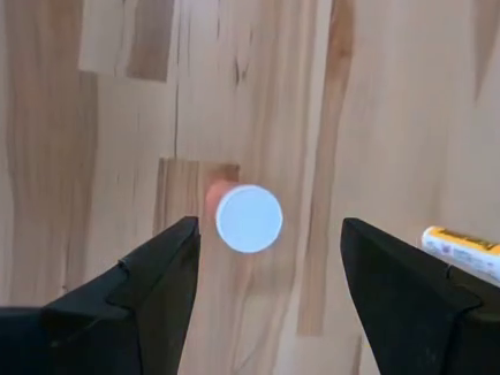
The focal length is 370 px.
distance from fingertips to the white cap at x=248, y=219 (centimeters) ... 6.3
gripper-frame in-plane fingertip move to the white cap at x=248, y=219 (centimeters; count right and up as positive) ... (-0.9, -2.4)
